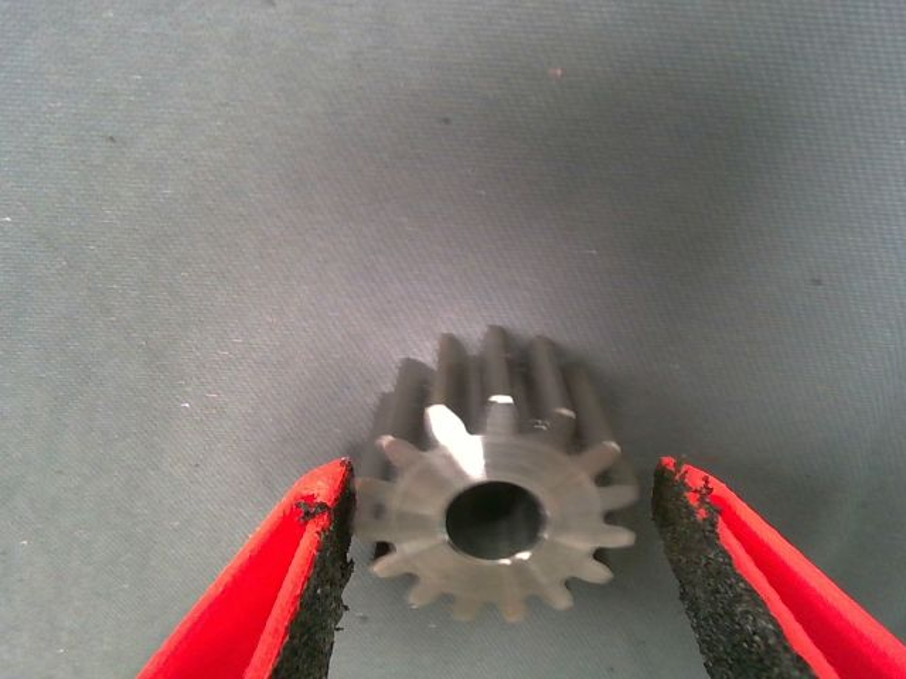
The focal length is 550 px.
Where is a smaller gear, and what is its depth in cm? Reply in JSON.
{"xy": [493, 504], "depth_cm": 9.0}
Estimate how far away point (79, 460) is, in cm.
10.8
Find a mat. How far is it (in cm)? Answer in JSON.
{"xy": [453, 170], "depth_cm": 8.6}
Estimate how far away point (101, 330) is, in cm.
9.7
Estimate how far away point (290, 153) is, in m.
0.085
